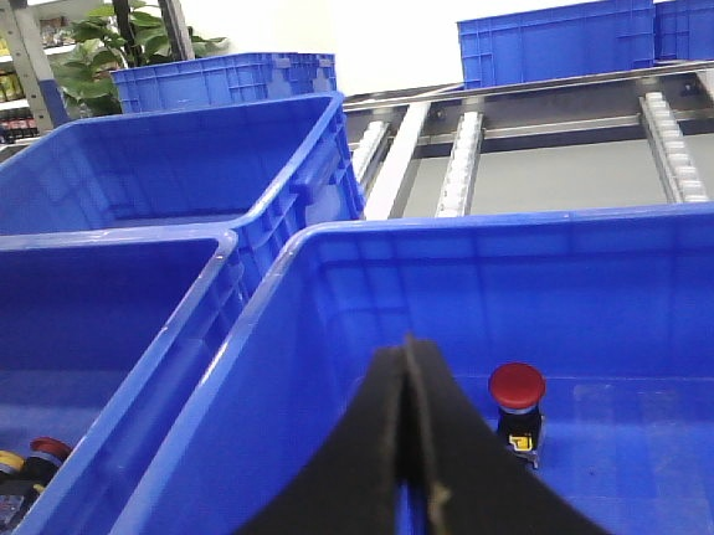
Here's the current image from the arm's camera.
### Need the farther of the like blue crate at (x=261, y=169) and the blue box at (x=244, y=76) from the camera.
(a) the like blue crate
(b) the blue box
b

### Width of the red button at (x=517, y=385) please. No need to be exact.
4 cm

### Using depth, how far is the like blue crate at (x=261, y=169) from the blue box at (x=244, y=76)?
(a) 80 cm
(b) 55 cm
a

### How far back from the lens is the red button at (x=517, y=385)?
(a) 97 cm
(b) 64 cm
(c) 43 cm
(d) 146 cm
c

